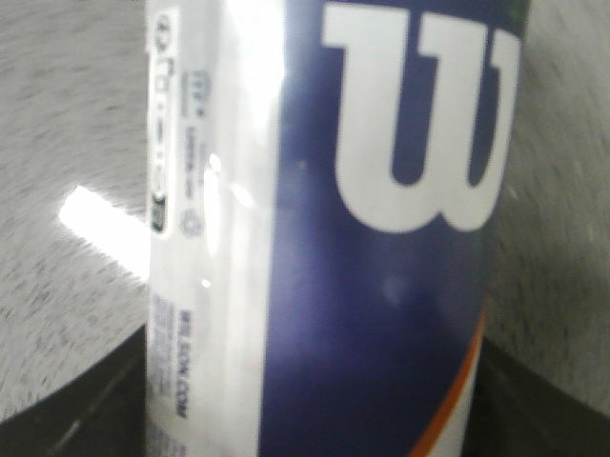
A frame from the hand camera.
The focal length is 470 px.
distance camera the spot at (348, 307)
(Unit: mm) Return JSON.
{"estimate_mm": 70}
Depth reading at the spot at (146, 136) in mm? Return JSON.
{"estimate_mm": 212}
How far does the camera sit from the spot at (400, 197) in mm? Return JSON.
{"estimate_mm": 69}
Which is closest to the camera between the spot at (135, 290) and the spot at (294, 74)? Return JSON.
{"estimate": "spot at (294, 74)"}
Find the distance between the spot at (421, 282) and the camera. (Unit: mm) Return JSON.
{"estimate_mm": 73}
